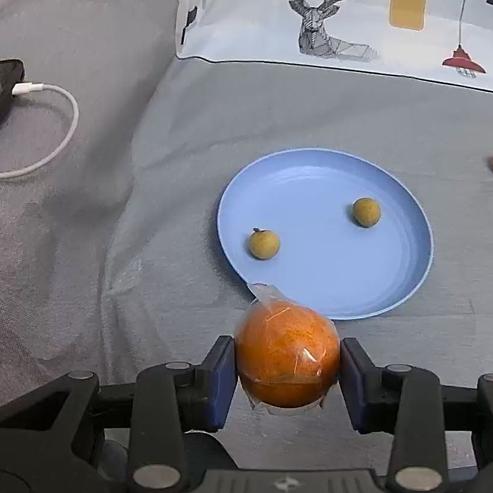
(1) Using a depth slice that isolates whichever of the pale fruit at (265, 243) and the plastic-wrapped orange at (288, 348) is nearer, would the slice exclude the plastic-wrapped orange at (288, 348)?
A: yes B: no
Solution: B
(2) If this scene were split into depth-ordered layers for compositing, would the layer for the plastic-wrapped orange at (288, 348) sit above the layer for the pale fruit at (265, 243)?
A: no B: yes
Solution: B
